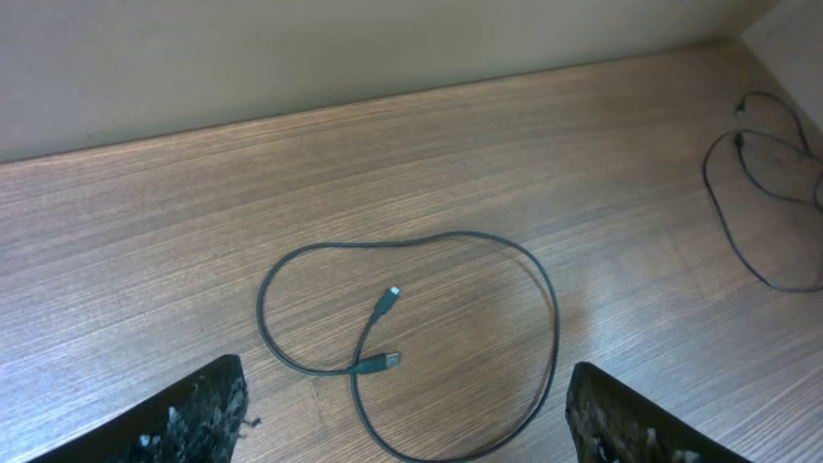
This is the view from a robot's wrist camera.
Operator: Under 160 mm from my fingertips to the small plug at pixel x=381, y=362?
Robot: No
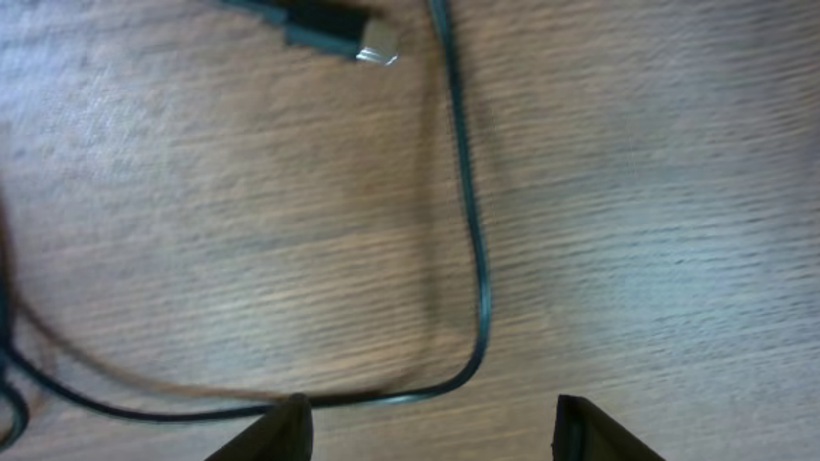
Operator: Under 200 mm from my fingertips to the small plug at pixel x=338, y=28?
Robot: Yes
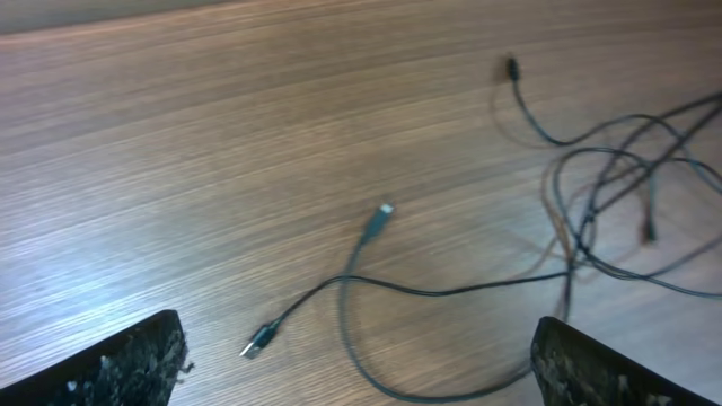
Operator: Under 460 mm from my fingertips to the small plug at pixel x=262, y=338?
Robot: Yes
